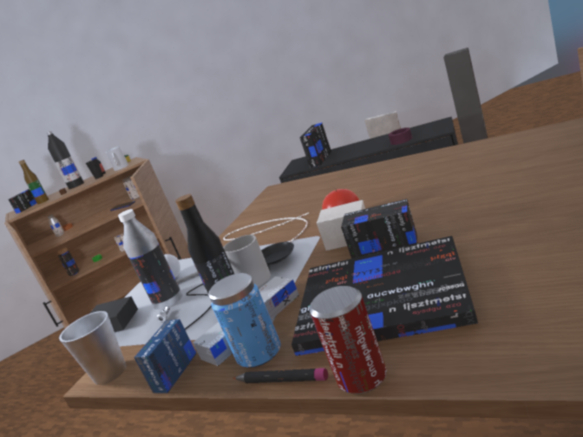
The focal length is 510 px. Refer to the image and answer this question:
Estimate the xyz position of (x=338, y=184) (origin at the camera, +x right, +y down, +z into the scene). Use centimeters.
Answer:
(13.0, -9.5, 142.2)

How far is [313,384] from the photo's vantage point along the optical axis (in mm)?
687

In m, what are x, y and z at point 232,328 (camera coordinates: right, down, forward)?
(-0.086, 0.158, 0.738)

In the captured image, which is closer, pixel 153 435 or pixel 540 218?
pixel 540 218

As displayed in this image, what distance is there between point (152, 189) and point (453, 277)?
2.074m

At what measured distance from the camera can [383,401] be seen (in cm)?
62.3

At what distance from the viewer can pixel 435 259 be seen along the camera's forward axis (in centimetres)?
83.5

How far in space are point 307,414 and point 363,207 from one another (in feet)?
3.295

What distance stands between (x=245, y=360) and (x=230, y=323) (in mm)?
66

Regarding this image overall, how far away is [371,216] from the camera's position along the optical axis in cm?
94.4

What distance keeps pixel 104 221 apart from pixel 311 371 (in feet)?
7.315

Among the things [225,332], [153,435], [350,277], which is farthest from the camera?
[153,435]

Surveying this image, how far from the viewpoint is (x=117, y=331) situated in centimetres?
103.4

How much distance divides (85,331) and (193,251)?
0.237 meters

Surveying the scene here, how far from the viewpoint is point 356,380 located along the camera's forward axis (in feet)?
2.063

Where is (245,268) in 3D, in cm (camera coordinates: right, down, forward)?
(-8.8, 9.7, 99.4)

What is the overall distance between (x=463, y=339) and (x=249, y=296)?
0.293m

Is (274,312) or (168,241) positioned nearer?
(274,312)

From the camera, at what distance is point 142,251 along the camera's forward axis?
1.017m

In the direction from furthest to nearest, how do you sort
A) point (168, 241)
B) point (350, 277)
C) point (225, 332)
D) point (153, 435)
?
point (168, 241) > point (153, 435) > point (350, 277) > point (225, 332)

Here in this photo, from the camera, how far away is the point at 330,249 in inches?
41.40

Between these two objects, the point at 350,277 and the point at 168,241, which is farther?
the point at 168,241

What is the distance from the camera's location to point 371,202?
3.988 feet
